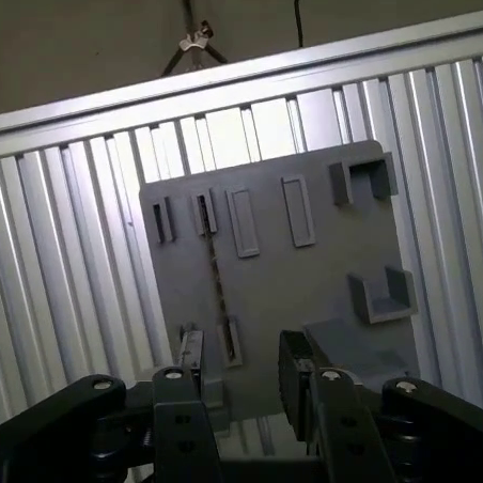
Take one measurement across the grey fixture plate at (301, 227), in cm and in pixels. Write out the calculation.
Physical size ≈ 20.4 cm
Edges: (162, 308), (399, 261)
Apparent size = √((399 − 162)² + (308 − 261)²) = 242 px
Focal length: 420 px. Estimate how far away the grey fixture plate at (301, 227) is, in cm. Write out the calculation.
Distance = focal length × physical size ÷ apparent size = 420 × 20.4 ÷ 242 = 35.4 cm
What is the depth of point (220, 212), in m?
0.351
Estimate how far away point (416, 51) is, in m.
0.352
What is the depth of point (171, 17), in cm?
108.8
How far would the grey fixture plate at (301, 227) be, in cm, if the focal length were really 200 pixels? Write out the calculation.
Distance = focal length × physical size ÷ apparent size = 200 × 20.4 ÷ 242 = 16.9 cm
